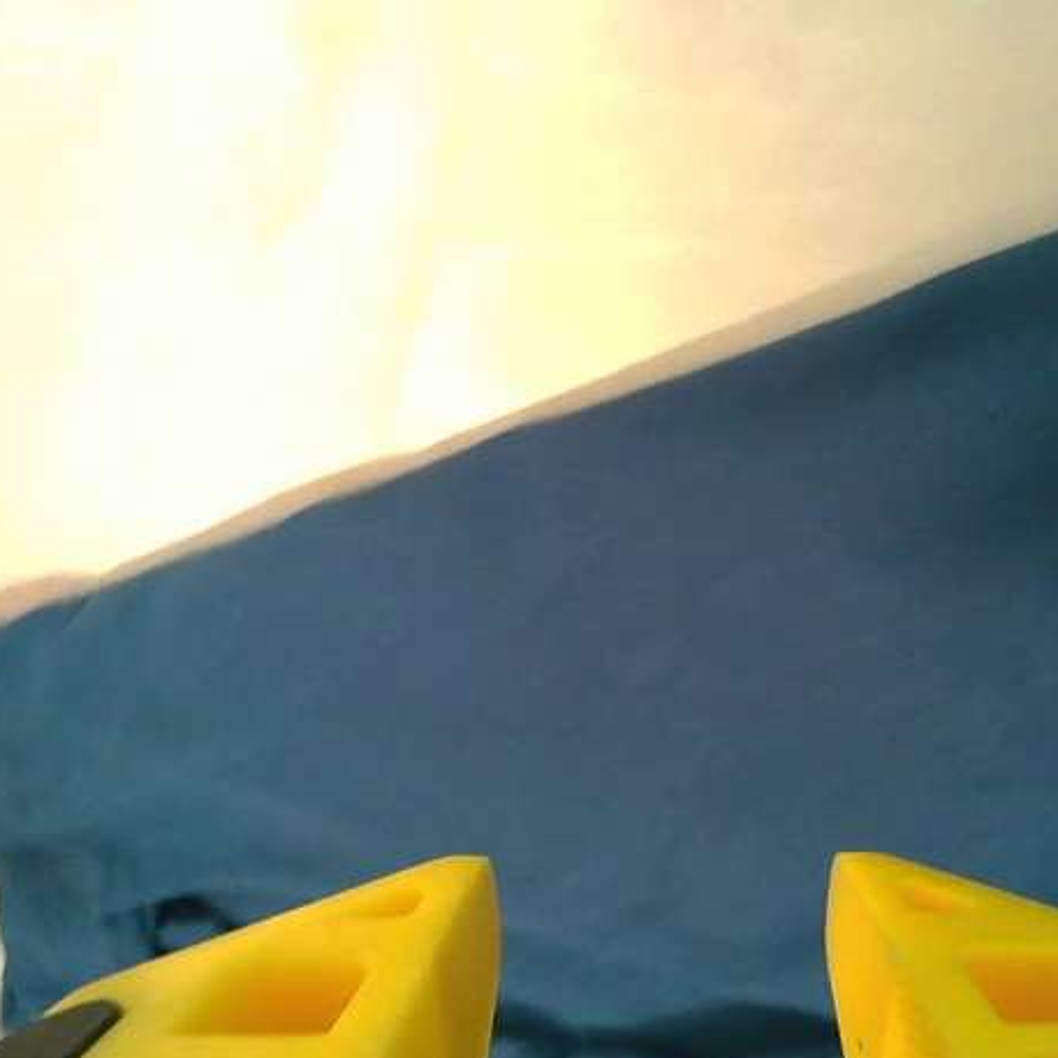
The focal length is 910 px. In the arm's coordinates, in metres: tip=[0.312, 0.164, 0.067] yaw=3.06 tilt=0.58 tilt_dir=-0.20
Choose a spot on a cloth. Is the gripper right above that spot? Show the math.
Cloth: pixel (992, 579)
Where the gripper would land: (863, 666)
Offset right in the image ≈ 0.017 m
Offset up in the image ≈ 0.018 m
Image right, in the arm's axes = (cos(yaw), sin(yaw)) = (cos(3.06), sin(3.06)) = (-0.997, 0.082)
Image up, in the arm's axes = (-sin(yaw), cos(yaw)) = (-0.082, -0.997)
Move = offset right · image right + offset up · image up = 0.017 · (-0.997, 0.082) + 0.018 · (-0.082, -0.997) = (-0.018, -0.017) m
Target = tip + move = (0.312, 0.164) + (-0.018, -0.017) = (0.294, 0.147) m
Distance to move = √((-0.018)² + (-0.017)²) = 0.025 m
Lined up (within 0.02 m)? 0.025 ≥ 0.02, so no
